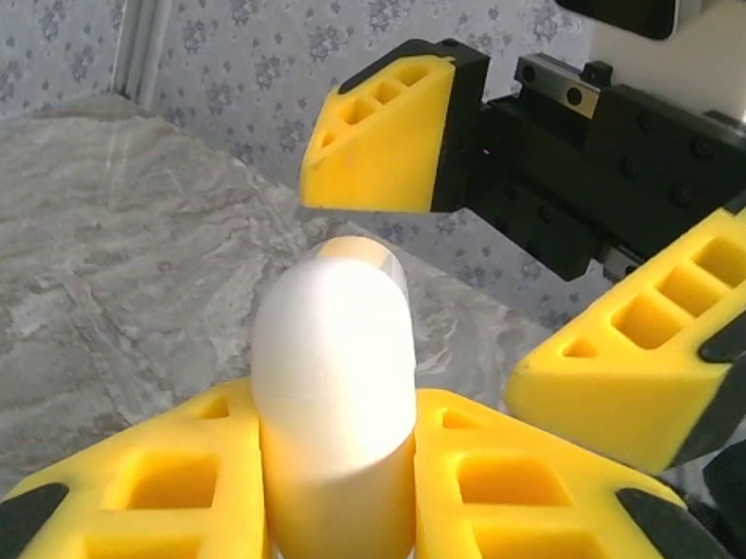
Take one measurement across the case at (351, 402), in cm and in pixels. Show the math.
Actual span ≈ 1.8 cm
Edges: (255, 402), (415, 402)
Span in the image = 415 - 255 = 160 px
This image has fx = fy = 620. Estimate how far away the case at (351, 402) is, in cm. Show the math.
Distance = focal length × actual span / span in the image = 620 × 1.8 / 160 = 7.0 cm
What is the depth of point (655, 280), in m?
0.12
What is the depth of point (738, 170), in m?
0.15
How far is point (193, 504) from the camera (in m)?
0.07
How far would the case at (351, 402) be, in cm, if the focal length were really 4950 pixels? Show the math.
Distance = focal length × actual span / span in the image = 4950 × 1.8 / 160 = 55.7 cm
